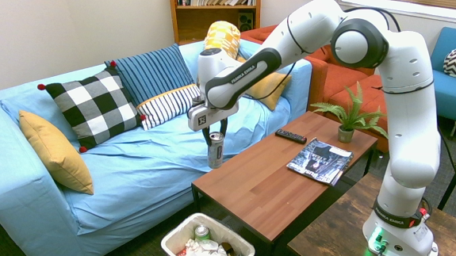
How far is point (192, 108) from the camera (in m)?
1.009
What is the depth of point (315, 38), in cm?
75.2
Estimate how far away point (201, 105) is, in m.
1.032
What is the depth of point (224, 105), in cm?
89.0
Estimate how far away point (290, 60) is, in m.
0.813
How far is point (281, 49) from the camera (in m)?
0.792
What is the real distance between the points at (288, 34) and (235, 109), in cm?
41.0
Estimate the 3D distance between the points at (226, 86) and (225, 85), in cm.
0.3
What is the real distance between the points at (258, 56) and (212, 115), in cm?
32.8
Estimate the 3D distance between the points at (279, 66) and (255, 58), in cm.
6.4
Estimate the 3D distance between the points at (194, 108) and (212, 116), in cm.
7.8
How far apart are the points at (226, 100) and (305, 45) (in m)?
0.259
